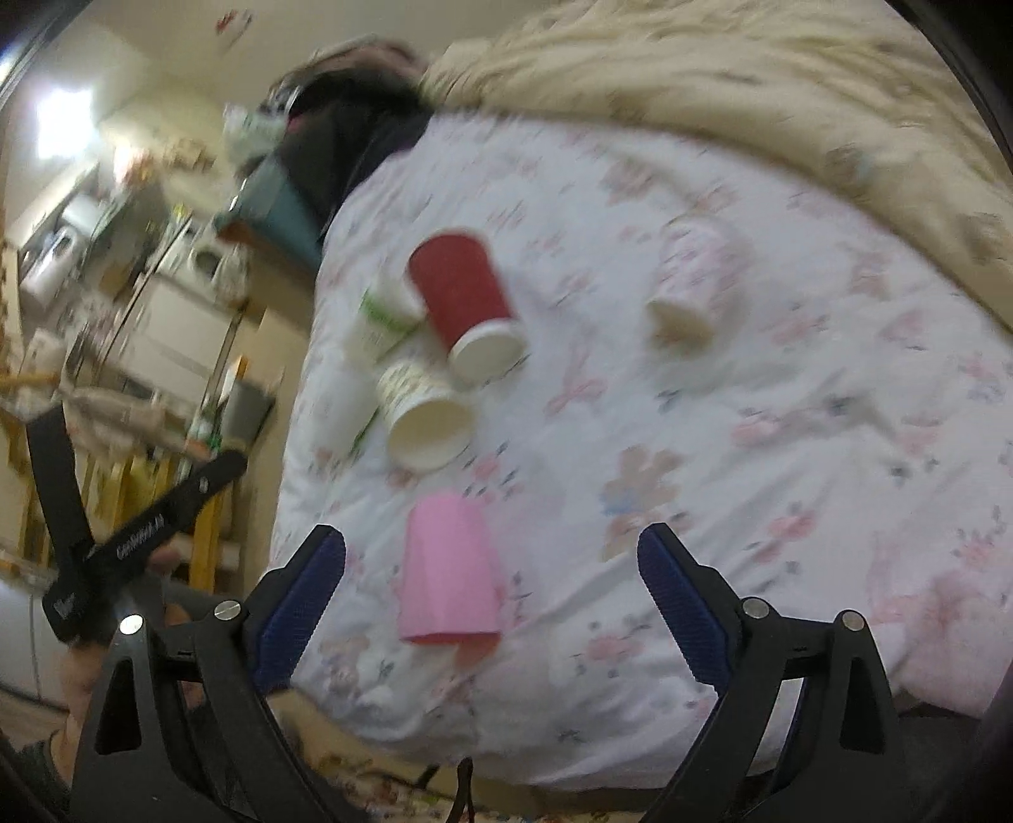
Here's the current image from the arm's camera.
(1) Is the red cup seen at x=451, y=273 more than 6 in in width?
Solution: No
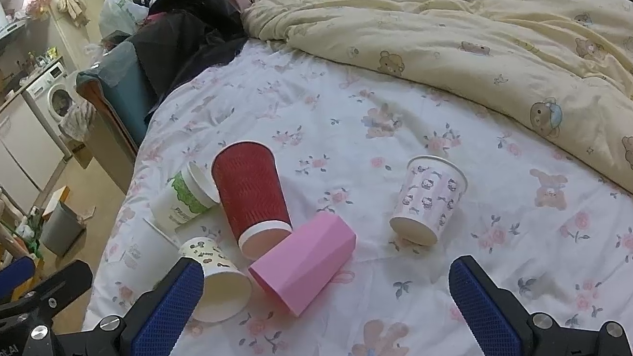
(2) Is the pink cup seen at x=297, y=268 more than 1 in in width?
Solution: Yes
